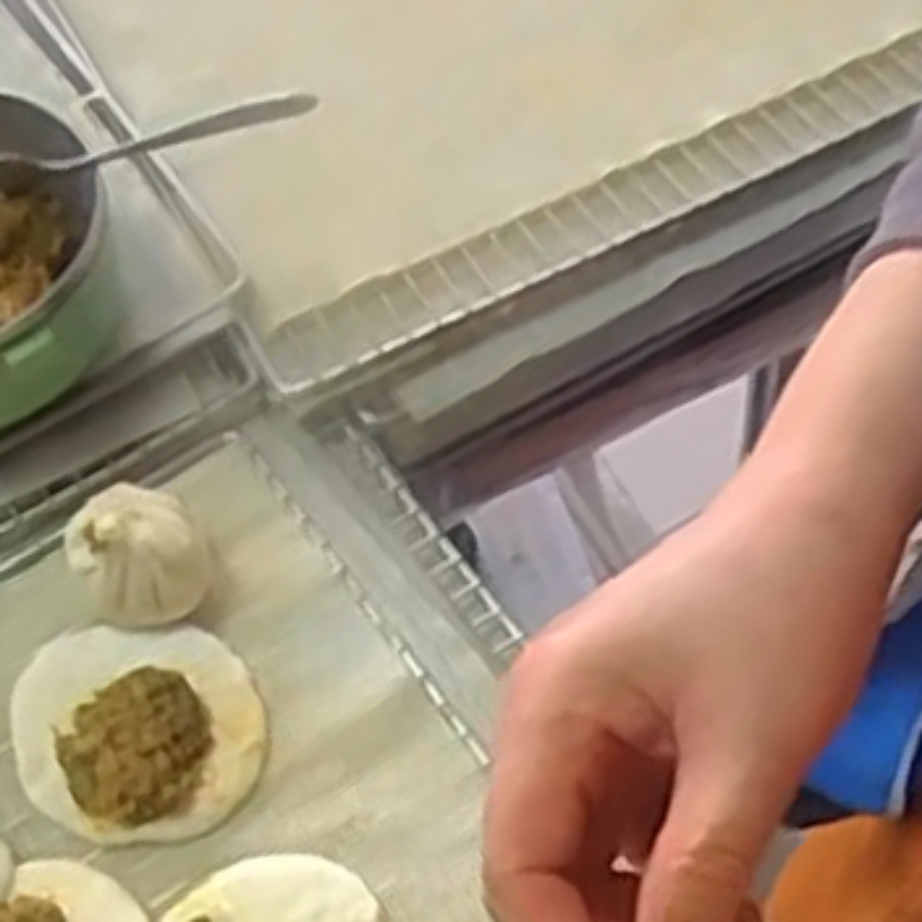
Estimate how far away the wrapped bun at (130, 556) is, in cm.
58.4
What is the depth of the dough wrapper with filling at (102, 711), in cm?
56.0
